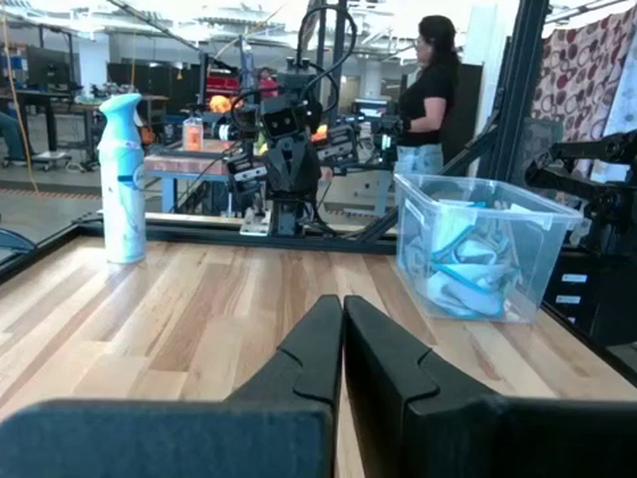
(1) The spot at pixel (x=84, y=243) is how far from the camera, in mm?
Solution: 700 mm
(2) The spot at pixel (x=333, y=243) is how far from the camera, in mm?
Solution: 770 mm
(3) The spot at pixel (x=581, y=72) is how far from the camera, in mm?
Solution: 2837 mm
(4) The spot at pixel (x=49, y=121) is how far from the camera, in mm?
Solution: 4594 mm
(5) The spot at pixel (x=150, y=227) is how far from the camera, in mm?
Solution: 768 mm
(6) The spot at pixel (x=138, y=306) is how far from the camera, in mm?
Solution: 515 mm
